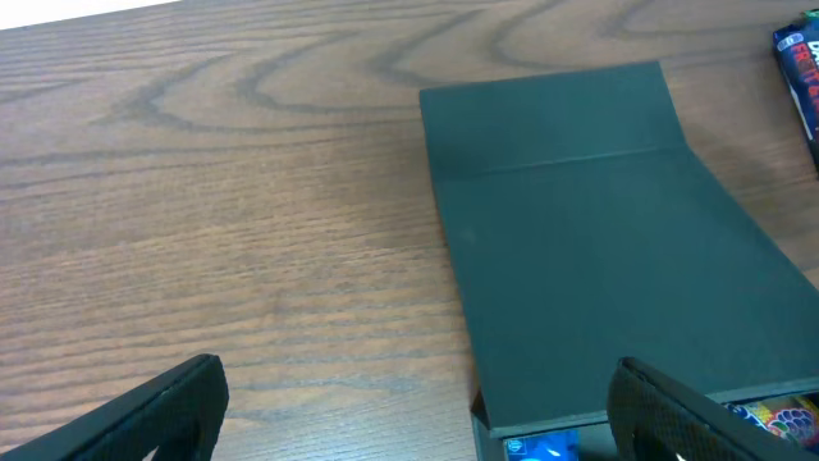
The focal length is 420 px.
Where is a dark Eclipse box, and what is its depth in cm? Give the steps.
Location: (618, 264)
Opposite edges: (456, 276), (756, 226)
Span in the image = sqrt((756 - 456)^2 + (276 - 226)^2) = 304 px
Physical span ≈ 19.8 cm
Depth = focal length * physical span / span in the image = 420 * 19.8 / 304 = 27.4 cm
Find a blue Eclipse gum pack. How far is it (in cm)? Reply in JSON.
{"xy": [797, 36], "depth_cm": 32.8}
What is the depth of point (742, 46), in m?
0.346
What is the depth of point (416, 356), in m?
0.283
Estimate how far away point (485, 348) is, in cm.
22.3
